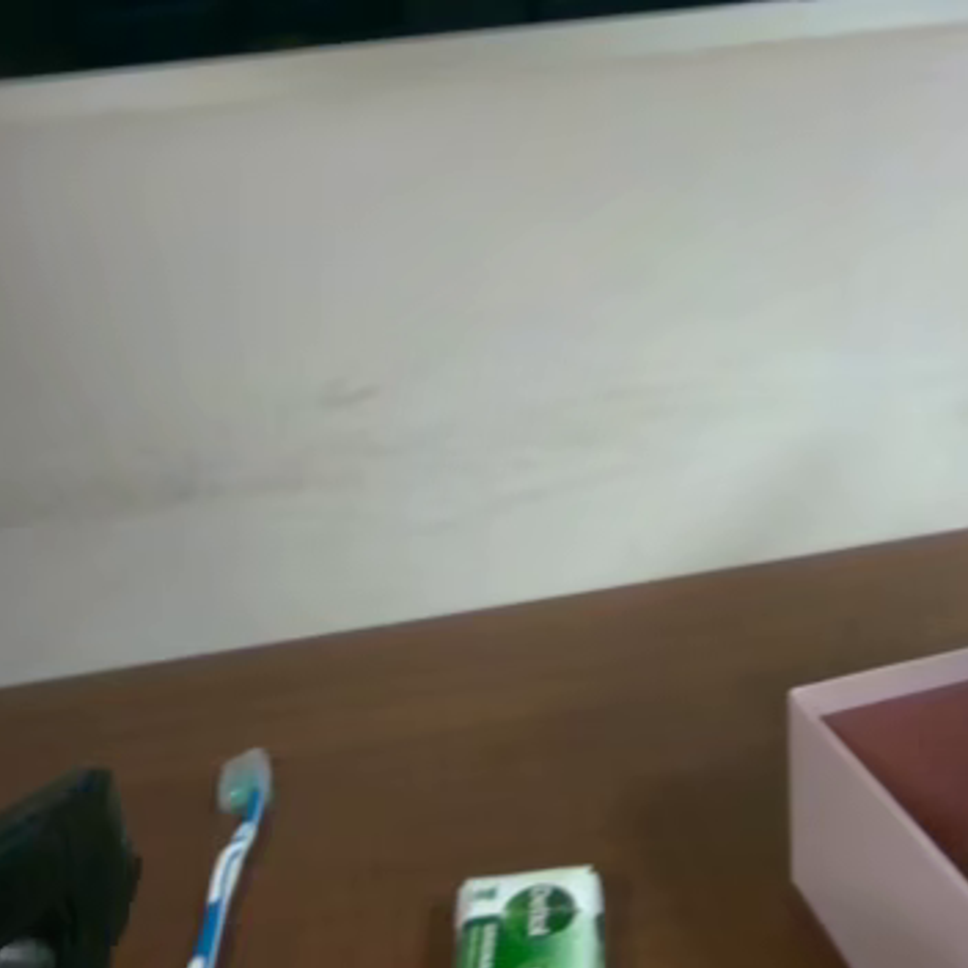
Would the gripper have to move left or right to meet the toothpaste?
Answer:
Left.
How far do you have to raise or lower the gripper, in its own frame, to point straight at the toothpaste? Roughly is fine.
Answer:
Down: 22 cm.
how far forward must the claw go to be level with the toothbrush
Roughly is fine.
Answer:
28 cm.
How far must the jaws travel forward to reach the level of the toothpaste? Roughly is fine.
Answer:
16 cm.
